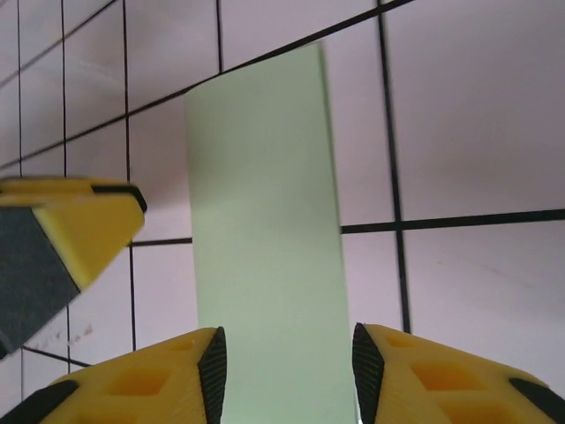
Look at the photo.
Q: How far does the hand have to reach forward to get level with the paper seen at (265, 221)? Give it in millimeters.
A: 104
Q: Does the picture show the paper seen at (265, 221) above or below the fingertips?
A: above
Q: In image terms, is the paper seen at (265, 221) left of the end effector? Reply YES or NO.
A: YES
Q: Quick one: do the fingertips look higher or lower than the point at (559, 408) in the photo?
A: higher
